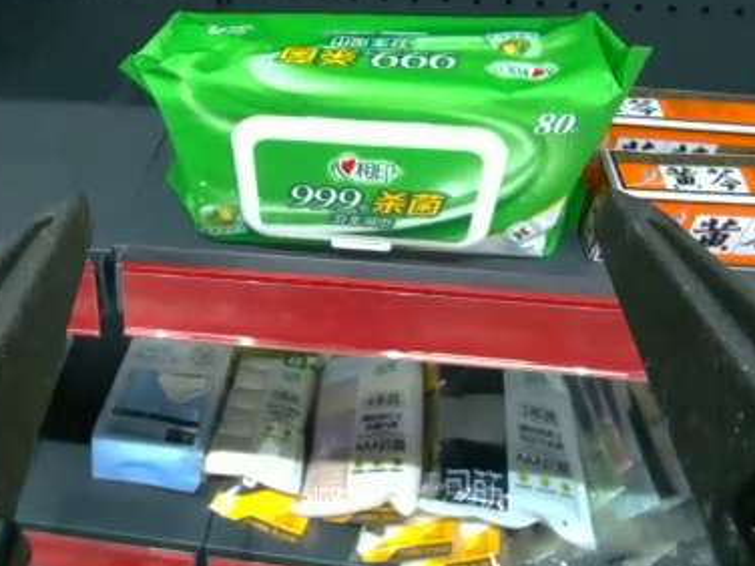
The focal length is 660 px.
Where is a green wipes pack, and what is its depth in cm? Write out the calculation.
Location: (378, 133)
Edges: (169, 133), (603, 135)
Apparent size = sqrt((603 - 169)^2 + (135 - 133)^2) = 434 px
Physical size: about 19.2 cm
Distance = focal length * physical size / apparent size = 660 * 19.2 / 434 = 29.2 cm
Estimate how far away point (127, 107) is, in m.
0.453
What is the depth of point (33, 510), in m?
0.687
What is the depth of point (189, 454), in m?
0.723
